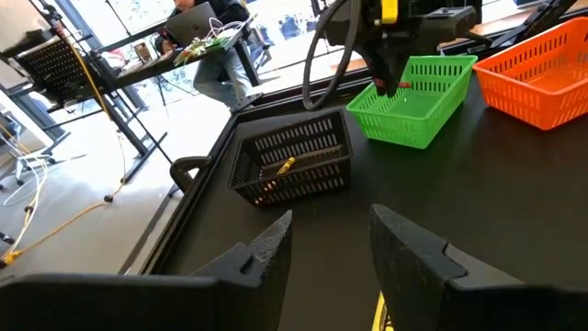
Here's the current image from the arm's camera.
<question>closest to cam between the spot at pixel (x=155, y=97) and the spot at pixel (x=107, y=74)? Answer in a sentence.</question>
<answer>The spot at pixel (x=107, y=74) is nearer the lens.</answer>
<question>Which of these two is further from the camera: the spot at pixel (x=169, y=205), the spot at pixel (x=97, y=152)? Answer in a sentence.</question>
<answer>That's the spot at pixel (x=97, y=152).</answer>
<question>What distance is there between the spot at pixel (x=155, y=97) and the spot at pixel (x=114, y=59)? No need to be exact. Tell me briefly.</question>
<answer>~1.3 meters</answer>
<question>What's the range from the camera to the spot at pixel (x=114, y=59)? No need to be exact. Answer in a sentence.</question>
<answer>Its depth is about 2.1 meters.</answer>
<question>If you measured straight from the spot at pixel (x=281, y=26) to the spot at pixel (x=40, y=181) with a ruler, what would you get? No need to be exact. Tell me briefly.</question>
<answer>About 3.0 meters apart.</answer>
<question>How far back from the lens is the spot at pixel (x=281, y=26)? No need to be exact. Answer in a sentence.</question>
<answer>It's 2.8 meters away.</answer>
